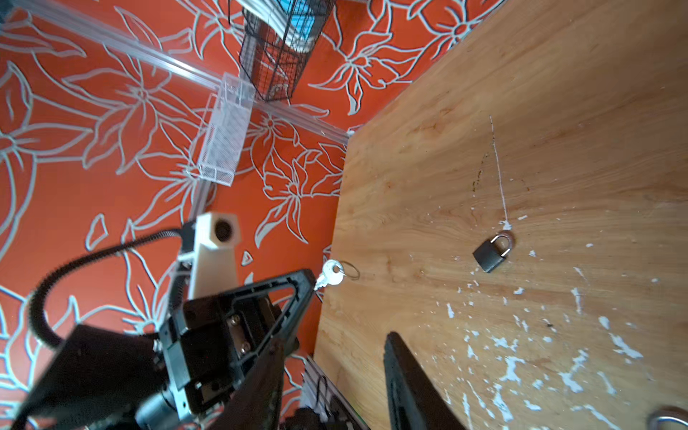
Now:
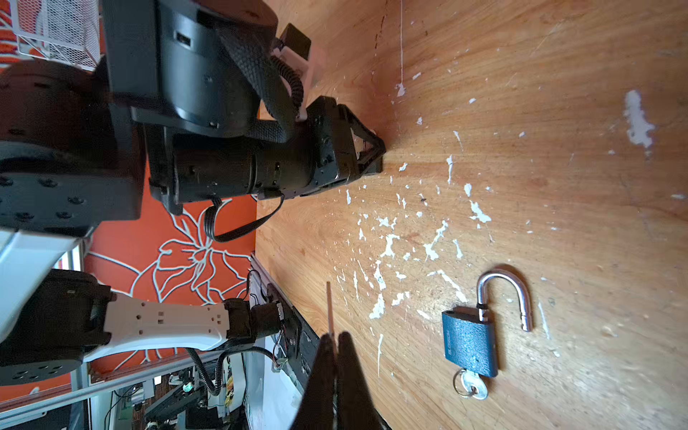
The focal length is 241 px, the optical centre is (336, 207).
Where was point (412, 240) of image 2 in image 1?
[543, 366]
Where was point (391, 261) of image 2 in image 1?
[517, 387]
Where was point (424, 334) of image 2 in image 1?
out of view
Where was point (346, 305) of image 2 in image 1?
out of view
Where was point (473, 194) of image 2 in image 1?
[613, 328]
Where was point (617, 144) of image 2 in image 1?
out of view
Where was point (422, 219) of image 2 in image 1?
[552, 345]
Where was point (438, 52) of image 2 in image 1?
[543, 204]
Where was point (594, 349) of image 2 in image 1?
out of view
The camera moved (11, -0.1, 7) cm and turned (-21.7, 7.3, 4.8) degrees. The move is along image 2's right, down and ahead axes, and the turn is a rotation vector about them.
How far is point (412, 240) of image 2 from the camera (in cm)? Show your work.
In image 1: (543, 366)
Lens distortion: small, but non-square pixels can throw off triangulation
Estimated depth: about 24.3 cm
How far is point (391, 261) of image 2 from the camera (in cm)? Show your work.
In image 1: (517, 387)
Lens distortion: small, but non-square pixels can throw off triangulation
Estimated depth: about 26.8 cm
